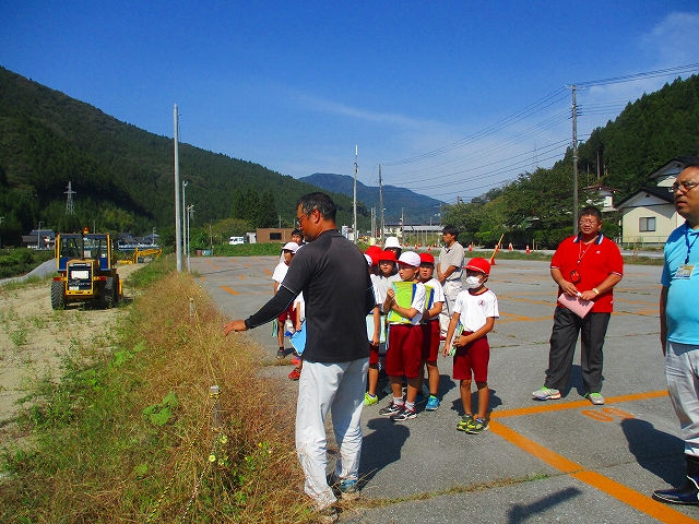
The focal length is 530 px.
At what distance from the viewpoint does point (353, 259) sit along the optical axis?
131 inches

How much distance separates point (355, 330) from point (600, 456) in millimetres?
2420

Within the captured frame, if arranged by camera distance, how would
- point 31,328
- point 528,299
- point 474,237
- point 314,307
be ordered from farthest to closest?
point 474,237, point 528,299, point 31,328, point 314,307

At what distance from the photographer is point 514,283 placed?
2053 cm

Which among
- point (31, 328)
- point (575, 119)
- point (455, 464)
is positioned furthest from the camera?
point (575, 119)

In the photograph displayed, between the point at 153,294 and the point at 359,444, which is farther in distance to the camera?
the point at 153,294

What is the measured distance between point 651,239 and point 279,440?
51016 millimetres

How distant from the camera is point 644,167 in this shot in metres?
65.4

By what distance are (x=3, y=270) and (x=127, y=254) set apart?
2132 cm

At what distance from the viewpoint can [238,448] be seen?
10.9 ft

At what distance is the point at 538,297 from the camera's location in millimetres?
15547

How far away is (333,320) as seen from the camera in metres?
3.26

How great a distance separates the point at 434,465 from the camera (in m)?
4.05

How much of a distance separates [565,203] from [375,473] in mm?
55871

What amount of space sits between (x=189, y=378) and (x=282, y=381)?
5.52 feet

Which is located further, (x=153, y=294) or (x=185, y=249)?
(x=185, y=249)

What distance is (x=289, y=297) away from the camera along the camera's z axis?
321 cm

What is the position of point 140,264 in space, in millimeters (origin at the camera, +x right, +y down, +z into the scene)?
(-19559, 255, 49188)

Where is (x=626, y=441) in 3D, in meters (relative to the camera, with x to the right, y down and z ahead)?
(2.36, 1.53, 4.49)

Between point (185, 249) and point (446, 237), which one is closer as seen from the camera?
point (446, 237)

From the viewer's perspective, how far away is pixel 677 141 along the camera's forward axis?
63.1m

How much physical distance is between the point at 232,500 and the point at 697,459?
9.73ft

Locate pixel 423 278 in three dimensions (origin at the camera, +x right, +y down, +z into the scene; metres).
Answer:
(0.77, 0.18, 5.46)
